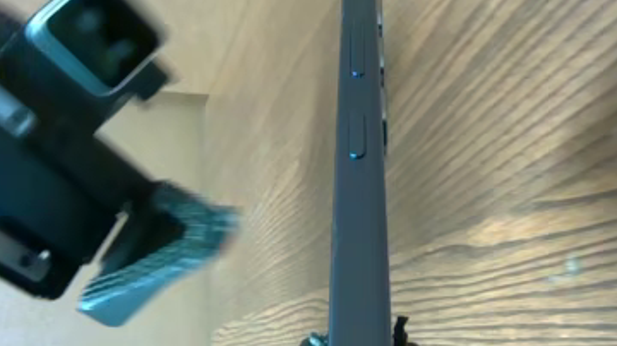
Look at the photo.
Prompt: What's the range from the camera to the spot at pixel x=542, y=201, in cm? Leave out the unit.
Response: 22.0

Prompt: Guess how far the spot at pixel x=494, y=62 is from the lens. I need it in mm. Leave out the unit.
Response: 252

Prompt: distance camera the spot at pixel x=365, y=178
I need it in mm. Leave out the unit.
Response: 87

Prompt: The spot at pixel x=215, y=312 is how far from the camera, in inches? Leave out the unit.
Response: 34.0

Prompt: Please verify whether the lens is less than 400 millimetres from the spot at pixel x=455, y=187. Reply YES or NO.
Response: YES

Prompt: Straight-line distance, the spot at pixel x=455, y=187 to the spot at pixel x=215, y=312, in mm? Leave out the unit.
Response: 653

